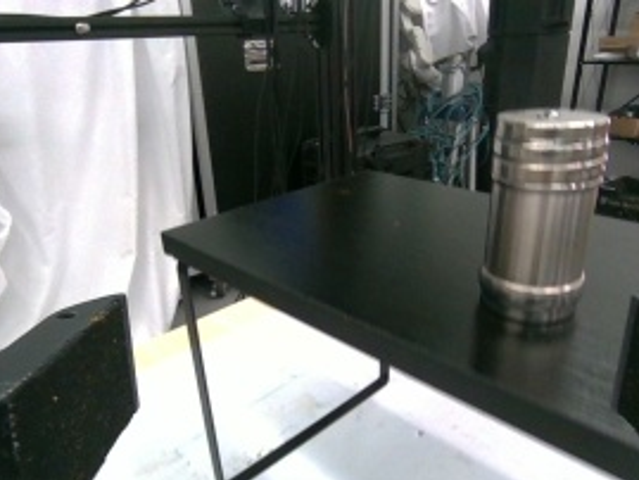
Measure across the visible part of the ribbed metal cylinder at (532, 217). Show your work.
Physical size ≈ 3.6 cm
Endpoints: (491, 213), (590, 224)
Apparent size = √((590 − 491)² + (224 − 213)²) = 100 px
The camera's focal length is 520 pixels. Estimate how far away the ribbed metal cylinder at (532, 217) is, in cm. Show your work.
Depth = focal length × physical size / apparent size = 520 × 3.6 / 100 = 18.7 cm
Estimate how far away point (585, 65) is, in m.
2.883
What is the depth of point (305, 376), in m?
0.545
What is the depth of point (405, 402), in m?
0.501
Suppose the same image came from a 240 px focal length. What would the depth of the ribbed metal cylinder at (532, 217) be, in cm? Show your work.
Depth = focal length × physical size / apparent size = 240 × 3.6 / 100 = 8.6 cm
